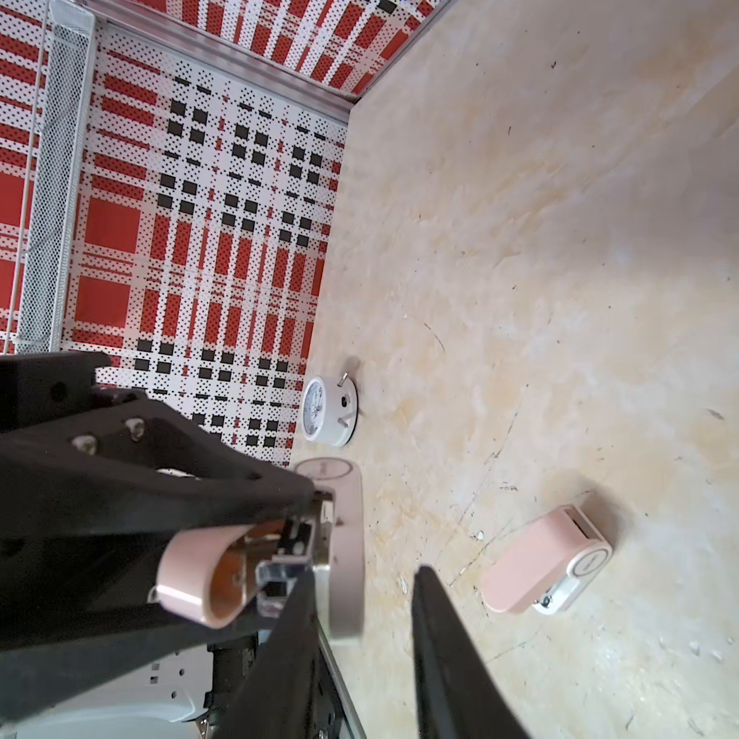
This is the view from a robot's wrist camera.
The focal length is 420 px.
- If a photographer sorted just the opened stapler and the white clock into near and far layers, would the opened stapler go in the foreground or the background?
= the foreground
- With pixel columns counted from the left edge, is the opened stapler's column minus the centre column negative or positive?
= negative
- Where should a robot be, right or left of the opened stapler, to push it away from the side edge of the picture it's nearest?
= left
